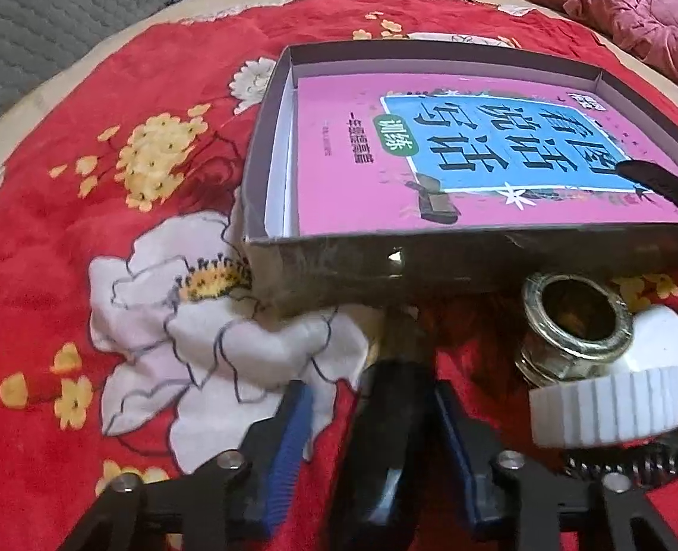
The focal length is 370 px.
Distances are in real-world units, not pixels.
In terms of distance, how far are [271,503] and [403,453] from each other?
0.038 meters

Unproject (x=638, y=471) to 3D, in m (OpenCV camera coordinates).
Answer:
(0.083, 0.054, 0.065)

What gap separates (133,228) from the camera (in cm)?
15.8

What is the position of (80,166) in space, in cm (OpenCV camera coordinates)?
(-18.1, -7.8, 19.9)

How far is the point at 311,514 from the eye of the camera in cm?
8.6

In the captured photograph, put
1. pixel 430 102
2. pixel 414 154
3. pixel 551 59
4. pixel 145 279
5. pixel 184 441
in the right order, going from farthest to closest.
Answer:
pixel 551 59
pixel 430 102
pixel 414 154
pixel 145 279
pixel 184 441

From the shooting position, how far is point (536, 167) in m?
0.175

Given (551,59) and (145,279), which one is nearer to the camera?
(145,279)

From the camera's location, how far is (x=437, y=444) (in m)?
0.094

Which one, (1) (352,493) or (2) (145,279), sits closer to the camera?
(1) (352,493)

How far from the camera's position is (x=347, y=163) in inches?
7.06

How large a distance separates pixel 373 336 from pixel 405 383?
2.1 cm

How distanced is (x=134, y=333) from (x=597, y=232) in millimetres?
166

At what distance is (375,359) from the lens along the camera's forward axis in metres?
0.111

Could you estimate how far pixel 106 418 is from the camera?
101 millimetres

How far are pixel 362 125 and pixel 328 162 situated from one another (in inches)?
1.79

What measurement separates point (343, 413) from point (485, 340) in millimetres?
61

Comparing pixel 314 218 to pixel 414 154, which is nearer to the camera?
pixel 314 218

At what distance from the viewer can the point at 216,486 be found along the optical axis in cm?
6.6

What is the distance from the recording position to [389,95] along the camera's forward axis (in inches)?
9.24

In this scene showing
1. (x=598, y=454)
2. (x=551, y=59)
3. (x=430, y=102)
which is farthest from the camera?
(x=551, y=59)

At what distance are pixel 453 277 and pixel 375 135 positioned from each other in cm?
11.3

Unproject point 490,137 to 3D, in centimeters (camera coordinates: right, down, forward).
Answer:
(8.9, -8.5, 19.5)
